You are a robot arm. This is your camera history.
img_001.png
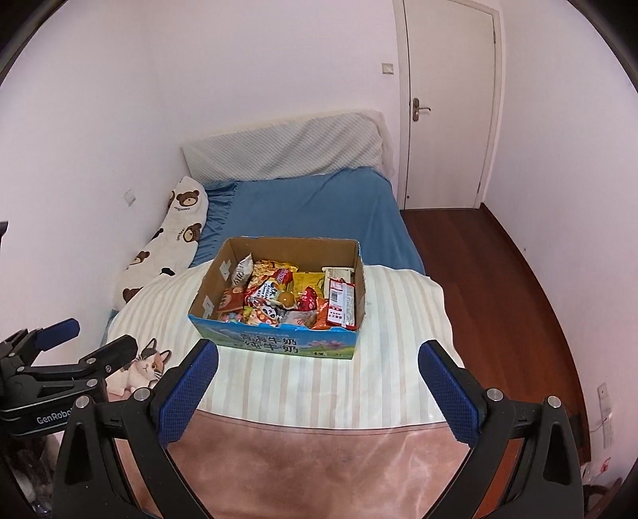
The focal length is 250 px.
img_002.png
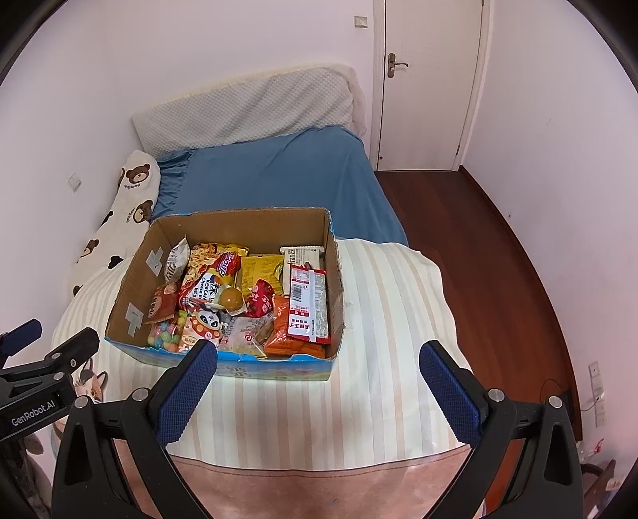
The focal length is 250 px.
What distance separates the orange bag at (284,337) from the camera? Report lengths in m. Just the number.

0.32

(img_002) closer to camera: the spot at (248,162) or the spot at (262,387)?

spot at (262,387)

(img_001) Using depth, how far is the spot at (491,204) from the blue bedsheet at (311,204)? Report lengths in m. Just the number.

1.76

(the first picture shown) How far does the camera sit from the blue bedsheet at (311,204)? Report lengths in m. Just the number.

1.48

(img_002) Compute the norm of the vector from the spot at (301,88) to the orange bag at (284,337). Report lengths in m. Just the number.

1.56

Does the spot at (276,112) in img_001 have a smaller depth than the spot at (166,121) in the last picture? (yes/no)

No

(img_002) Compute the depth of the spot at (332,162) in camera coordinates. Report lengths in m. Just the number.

1.19

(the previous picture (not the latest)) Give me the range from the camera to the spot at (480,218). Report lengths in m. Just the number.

1.97

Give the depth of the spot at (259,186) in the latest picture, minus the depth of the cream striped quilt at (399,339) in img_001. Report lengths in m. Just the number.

0.64

